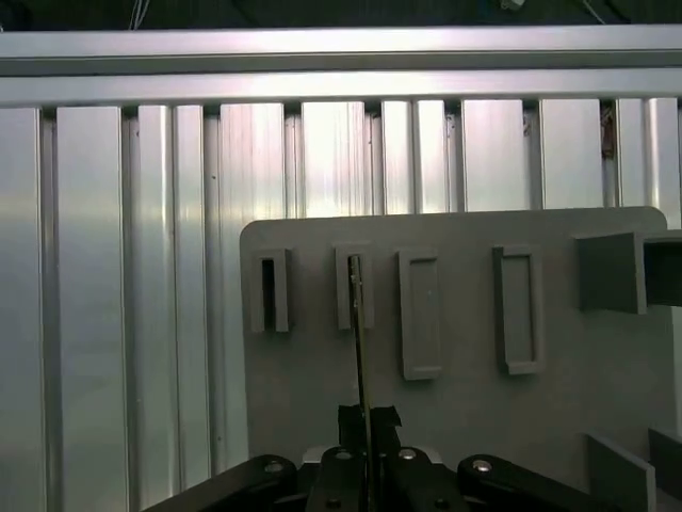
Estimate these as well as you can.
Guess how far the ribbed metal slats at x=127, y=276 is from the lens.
The camera is 20.6 cm from the ribbed metal slats at x=127, y=276.
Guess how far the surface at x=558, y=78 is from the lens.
The camera is 21.0 cm from the surface at x=558, y=78.
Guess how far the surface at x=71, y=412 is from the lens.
The camera is 20.3 cm from the surface at x=71, y=412.
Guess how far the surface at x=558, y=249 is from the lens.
The camera is 20.0 cm from the surface at x=558, y=249.
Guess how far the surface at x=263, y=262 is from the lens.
The camera is 17.9 cm from the surface at x=263, y=262.
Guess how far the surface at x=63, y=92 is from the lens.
The camera is 20.4 cm from the surface at x=63, y=92.
